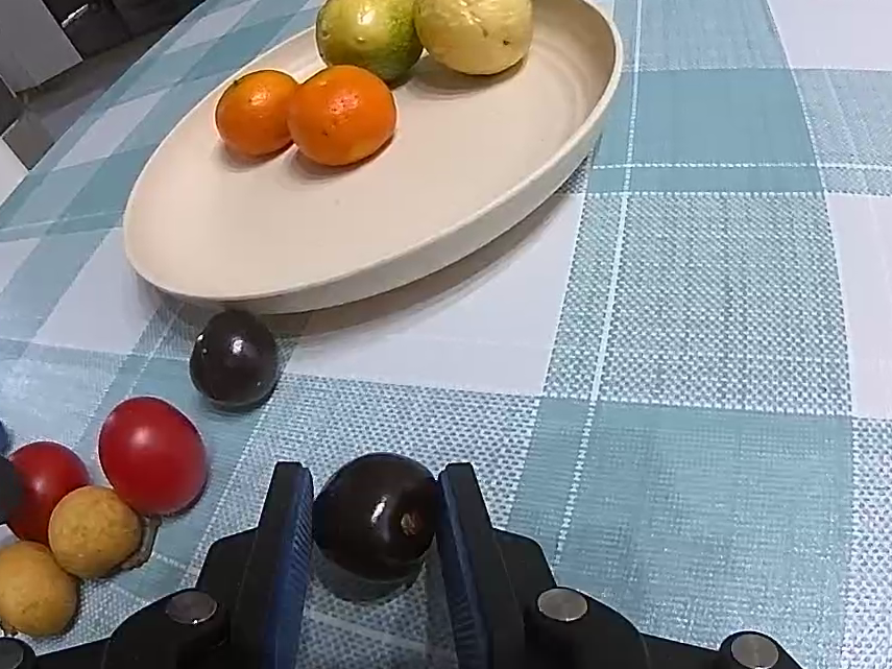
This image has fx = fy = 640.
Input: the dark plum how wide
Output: Somewhere near 2.6 centimetres.
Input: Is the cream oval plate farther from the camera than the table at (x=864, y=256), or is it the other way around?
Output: It would be the cream oval plate.
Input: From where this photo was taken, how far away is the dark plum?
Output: It's about 16.9 centimetres away.
